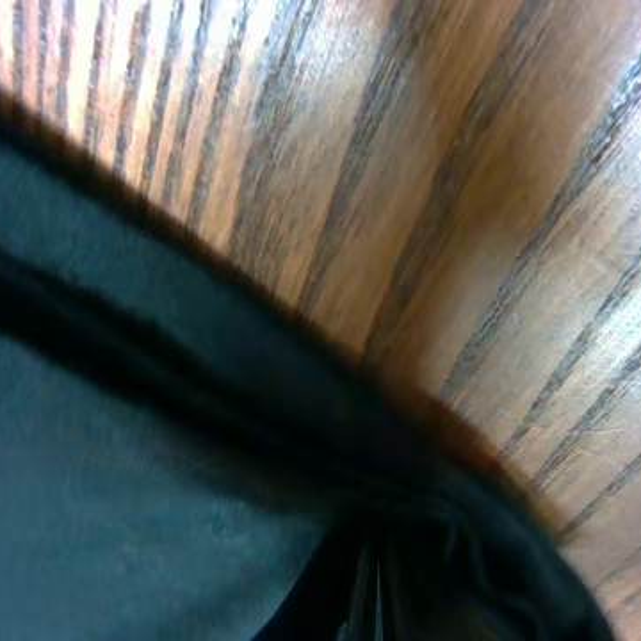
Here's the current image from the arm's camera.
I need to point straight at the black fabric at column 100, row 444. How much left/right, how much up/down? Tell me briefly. Slide 0.044 m to the left and 0.015 m up.
